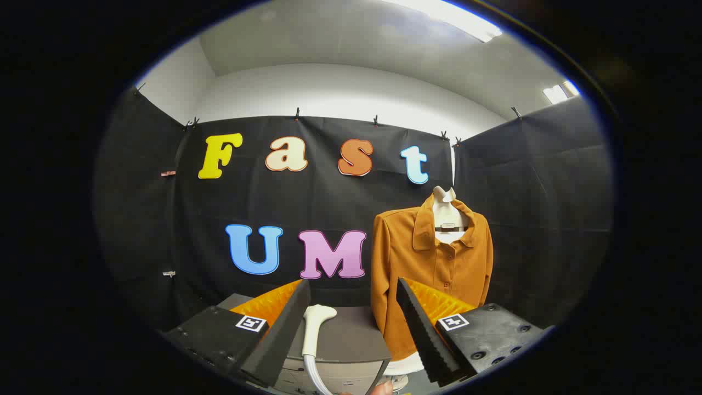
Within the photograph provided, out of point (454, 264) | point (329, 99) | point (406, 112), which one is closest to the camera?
point (454, 264)

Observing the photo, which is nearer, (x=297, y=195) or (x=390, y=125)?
(x=297, y=195)

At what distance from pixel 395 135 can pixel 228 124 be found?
1.10 m

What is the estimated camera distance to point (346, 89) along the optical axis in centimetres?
110.3

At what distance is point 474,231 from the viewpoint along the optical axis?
0.48m

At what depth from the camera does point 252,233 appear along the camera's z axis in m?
0.81

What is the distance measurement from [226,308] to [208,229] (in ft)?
1.80

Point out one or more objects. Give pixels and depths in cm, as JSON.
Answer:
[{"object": "steamer", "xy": [315, 326], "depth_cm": 41.0}]

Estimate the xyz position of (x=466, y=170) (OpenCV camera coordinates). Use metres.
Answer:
(0.842, -0.294, 1.151)

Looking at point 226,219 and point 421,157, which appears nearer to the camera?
point 226,219

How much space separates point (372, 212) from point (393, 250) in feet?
1.86

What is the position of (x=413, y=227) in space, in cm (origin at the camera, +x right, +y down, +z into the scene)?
(16.1, 7.1, 47.0)

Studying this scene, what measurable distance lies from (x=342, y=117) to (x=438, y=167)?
79.0 centimetres

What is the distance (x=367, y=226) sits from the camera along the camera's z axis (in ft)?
3.25

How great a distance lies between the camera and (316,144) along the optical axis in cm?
97.1

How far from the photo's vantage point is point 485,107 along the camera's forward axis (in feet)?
5.56

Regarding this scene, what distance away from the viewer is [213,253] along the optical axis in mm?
718

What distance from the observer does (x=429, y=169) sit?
1.17m
